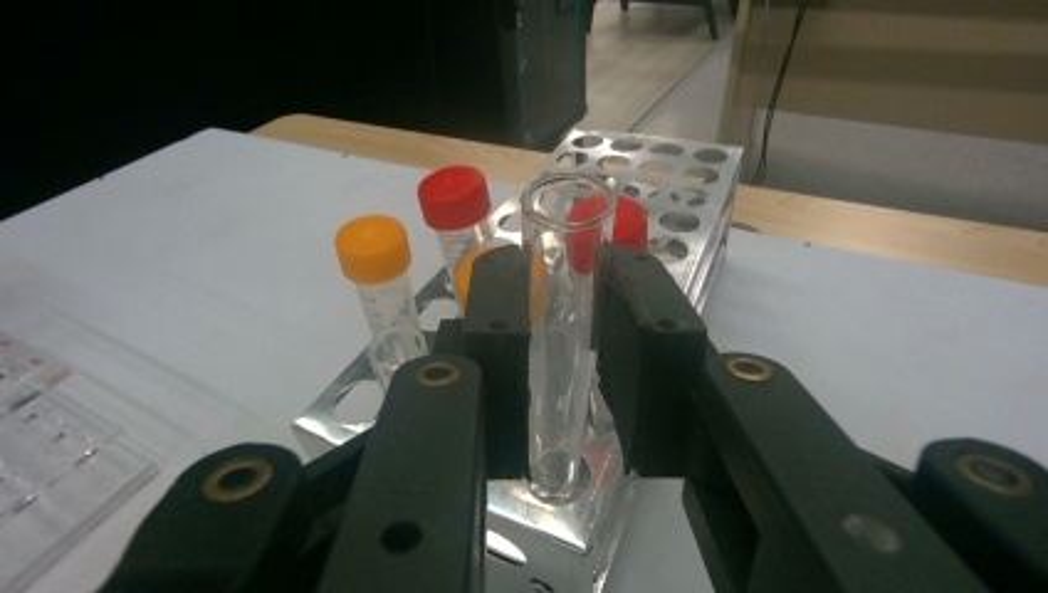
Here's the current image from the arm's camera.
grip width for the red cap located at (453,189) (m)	0.020
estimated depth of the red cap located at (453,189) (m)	0.157
